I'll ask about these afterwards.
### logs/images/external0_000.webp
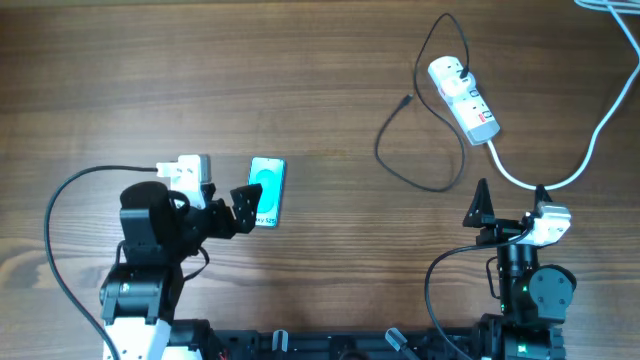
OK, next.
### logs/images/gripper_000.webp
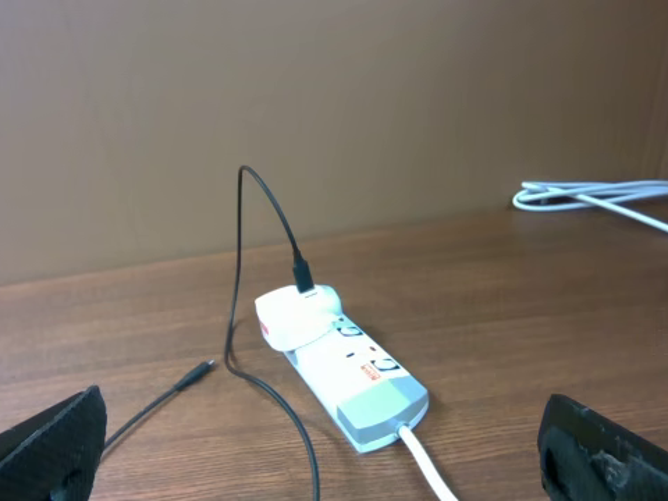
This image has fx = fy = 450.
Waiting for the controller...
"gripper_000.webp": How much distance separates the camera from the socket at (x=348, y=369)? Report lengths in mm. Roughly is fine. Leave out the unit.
344

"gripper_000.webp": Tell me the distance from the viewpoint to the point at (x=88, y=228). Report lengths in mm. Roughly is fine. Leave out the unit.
606

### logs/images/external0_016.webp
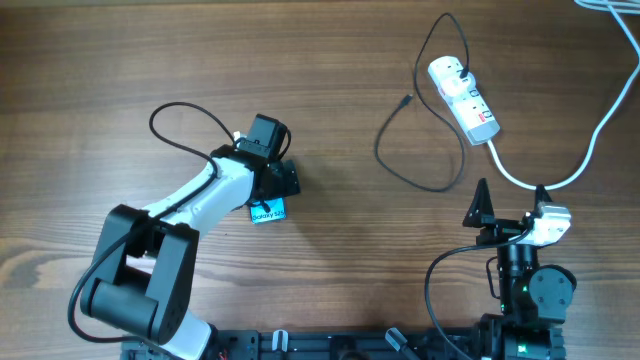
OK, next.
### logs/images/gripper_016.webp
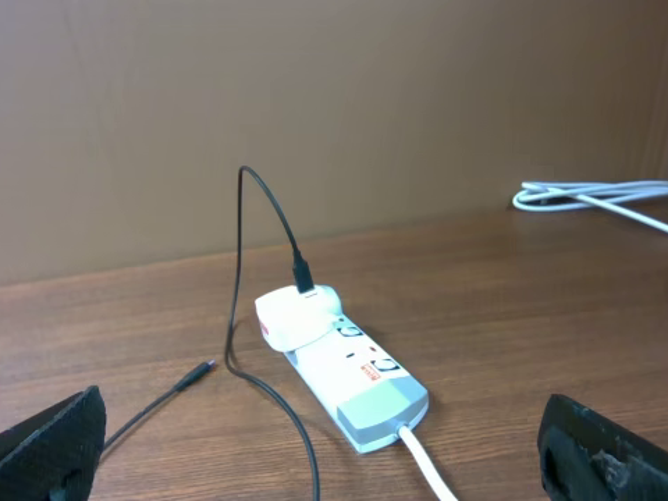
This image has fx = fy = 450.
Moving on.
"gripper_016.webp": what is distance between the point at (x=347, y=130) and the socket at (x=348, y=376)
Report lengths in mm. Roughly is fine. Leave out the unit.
352

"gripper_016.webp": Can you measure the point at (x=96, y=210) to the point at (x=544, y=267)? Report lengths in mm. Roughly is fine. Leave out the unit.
561

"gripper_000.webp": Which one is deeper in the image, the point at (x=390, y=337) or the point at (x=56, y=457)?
point at (x=390, y=337)

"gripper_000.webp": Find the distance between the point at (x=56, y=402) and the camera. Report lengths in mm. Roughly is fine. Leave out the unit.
388

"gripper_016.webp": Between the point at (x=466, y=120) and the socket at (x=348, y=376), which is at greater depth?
point at (x=466, y=120)

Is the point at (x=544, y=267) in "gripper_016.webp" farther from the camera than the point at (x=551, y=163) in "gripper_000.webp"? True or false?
False.

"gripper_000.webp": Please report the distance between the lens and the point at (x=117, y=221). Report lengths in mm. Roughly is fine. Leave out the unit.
605

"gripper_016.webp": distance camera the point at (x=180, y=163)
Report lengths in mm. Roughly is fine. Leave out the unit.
580

